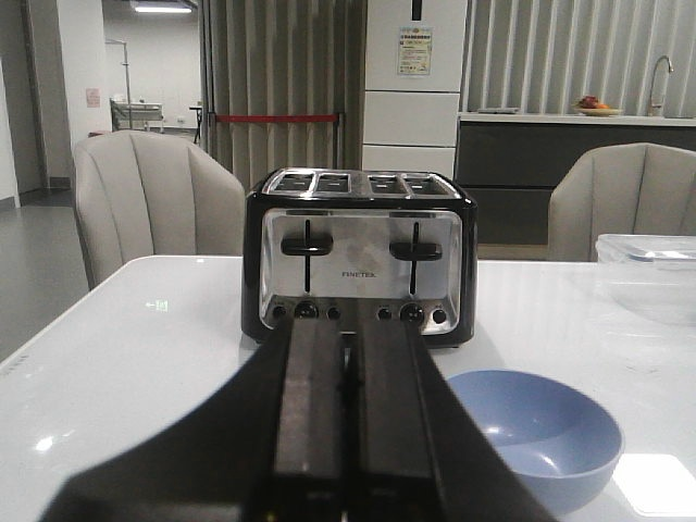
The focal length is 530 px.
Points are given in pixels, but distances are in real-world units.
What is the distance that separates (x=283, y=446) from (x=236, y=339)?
1.873ft

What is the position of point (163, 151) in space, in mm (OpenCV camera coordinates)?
(-551, -253, 1593)

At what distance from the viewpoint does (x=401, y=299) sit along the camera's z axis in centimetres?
58.6

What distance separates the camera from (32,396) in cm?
49.9

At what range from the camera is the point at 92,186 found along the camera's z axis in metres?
1.409

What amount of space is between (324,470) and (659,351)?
26.19 inches

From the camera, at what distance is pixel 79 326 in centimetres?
65.0

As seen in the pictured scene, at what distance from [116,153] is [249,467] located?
1593mm

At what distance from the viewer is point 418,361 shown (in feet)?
0.327

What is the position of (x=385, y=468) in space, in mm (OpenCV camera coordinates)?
(5, 31, 72)

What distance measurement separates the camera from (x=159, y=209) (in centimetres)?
156.9

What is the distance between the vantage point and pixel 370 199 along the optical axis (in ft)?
1.877

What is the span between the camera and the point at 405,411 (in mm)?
84

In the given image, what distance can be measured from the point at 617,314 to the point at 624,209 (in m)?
1.088

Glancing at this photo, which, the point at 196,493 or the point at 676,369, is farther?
the point at 676,369

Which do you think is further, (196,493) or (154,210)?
(154,210)

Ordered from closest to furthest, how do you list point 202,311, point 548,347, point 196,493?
1. point 196,493
2. point 548,347
3. point 202,311

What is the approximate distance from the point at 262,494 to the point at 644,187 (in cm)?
185.3

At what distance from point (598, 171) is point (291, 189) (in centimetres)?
136.3

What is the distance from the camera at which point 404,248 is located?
22.45 inches

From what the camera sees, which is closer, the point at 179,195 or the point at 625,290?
the point at 625,290

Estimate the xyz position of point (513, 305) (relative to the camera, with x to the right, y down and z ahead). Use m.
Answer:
(0.232, 0.096, 0.753)

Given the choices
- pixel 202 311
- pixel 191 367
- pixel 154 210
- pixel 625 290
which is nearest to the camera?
pixel 191 367
